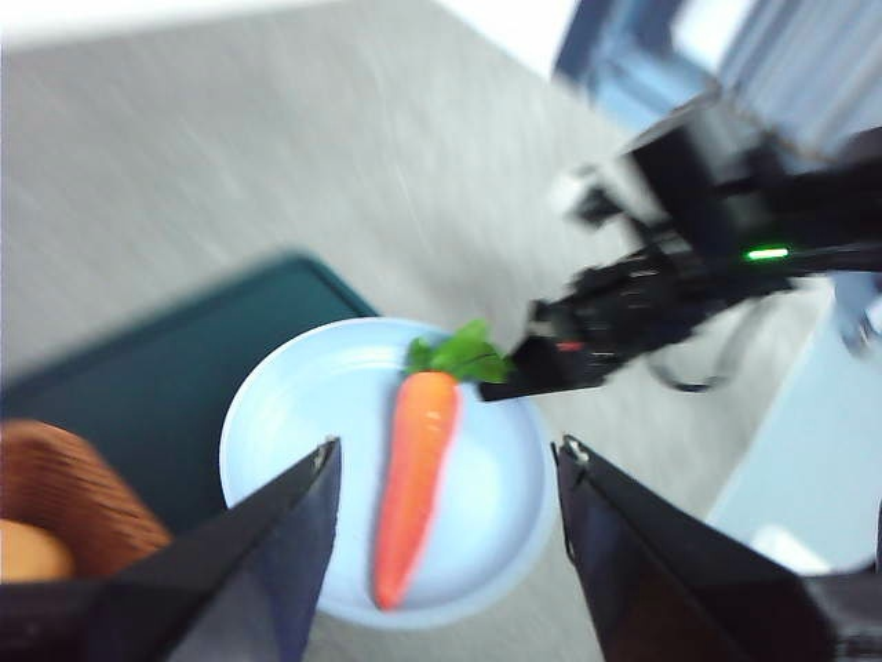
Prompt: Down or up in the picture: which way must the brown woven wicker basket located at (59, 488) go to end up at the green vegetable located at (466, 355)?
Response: up

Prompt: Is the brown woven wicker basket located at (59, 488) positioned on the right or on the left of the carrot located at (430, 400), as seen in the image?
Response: left

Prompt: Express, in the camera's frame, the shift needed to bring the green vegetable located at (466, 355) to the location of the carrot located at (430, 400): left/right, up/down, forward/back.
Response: left by 2.5 cm / down by 3.1 cm / back by 1.9 cm

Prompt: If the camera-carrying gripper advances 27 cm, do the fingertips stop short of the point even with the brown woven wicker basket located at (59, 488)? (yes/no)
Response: no

